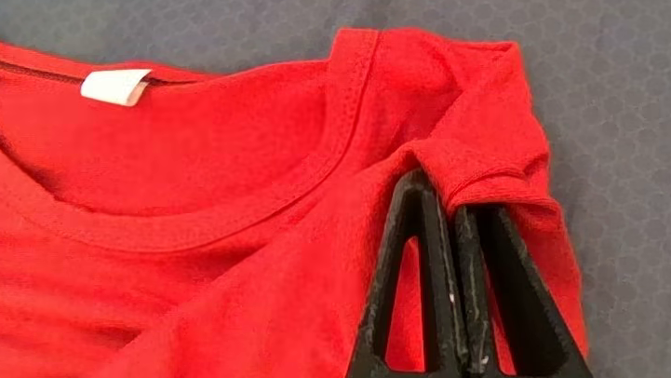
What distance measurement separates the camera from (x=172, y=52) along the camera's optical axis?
0.26m

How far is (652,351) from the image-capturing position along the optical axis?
0.18 m

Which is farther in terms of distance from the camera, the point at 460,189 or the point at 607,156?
the point at 607,156

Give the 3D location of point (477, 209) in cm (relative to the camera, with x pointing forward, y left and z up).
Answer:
(11.5, -2.8, -0.4)

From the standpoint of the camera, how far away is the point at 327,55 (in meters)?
0.23

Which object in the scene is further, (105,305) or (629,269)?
(105,305)

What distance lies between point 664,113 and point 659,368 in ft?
0.27

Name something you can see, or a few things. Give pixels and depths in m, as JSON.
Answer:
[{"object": "blank white neck tag", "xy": [114, 87], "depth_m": 0.235}]

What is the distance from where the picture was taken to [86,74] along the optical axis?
0.26m

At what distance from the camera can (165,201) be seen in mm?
236

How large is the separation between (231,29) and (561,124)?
135 mm

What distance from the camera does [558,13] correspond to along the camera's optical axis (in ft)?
0.68

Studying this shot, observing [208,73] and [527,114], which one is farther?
[208,73]

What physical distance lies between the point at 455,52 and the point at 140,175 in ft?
0.42

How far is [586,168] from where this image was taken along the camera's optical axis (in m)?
0.20

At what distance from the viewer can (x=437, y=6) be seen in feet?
0.73

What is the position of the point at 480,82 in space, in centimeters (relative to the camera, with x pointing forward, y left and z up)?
(17.5, -4.3, 3.2)

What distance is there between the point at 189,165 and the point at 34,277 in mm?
77
